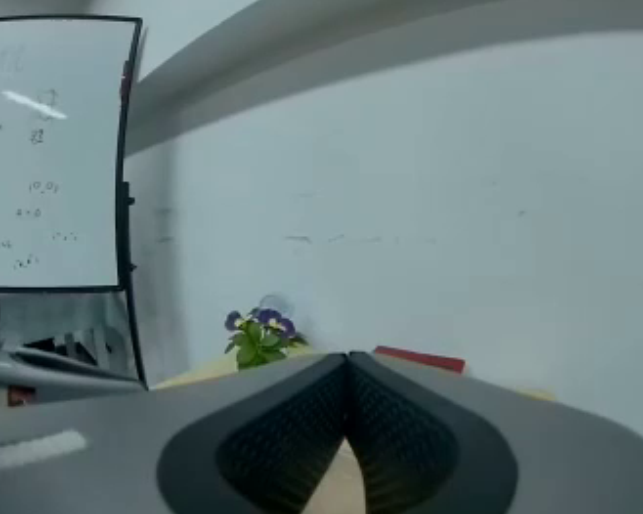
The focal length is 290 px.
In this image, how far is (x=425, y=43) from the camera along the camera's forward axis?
1.416ft

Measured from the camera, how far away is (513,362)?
17.09 inches

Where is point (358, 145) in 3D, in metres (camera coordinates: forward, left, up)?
(0.540, -0.071, 0.215)

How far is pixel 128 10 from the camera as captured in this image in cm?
86.6

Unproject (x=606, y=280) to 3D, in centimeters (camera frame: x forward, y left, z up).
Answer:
(33.6, -42.6, -5.3)

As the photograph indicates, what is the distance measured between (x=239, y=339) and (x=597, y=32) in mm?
741

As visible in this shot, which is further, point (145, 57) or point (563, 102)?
point (145, 57)

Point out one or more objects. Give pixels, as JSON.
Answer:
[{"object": "whiteboard", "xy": [2, 153]}]

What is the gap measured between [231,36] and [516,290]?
2.607 feet

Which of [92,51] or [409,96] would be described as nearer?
[409,96]

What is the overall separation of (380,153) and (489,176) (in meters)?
0.202

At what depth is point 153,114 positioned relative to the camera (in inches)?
39.41

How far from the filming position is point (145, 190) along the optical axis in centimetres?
106.2

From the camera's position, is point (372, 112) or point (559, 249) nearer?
point (559, 249)

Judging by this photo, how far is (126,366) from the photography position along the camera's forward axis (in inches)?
49.97

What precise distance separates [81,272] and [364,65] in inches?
37.00

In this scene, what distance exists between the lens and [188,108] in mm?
854

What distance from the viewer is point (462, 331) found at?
18.83 inches
